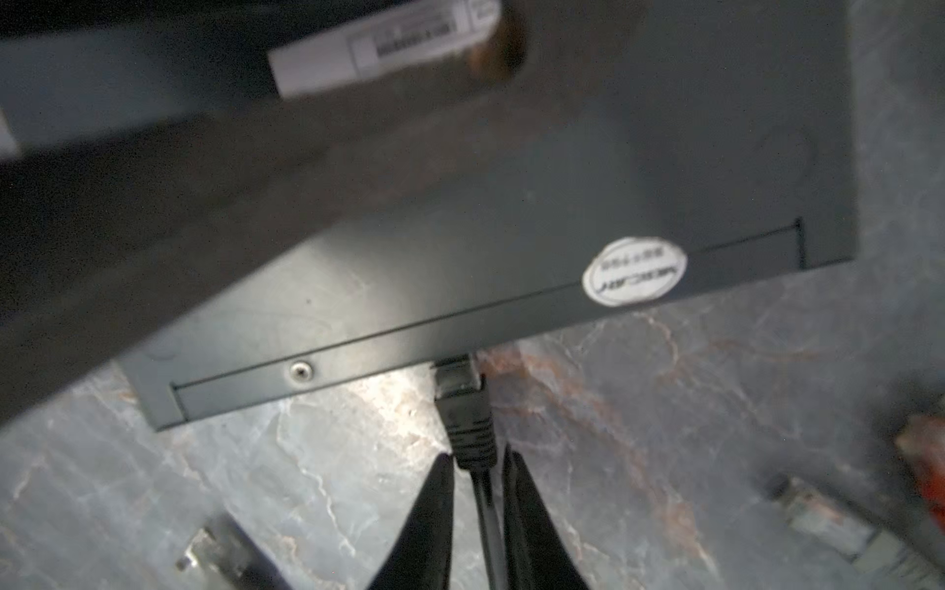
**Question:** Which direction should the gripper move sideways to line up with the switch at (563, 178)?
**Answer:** Right

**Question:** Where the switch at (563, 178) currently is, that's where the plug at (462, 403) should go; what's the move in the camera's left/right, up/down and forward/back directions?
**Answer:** Right by 2.0 centimetres, up by 4.7 centimetres, back by 1.8 centimetres

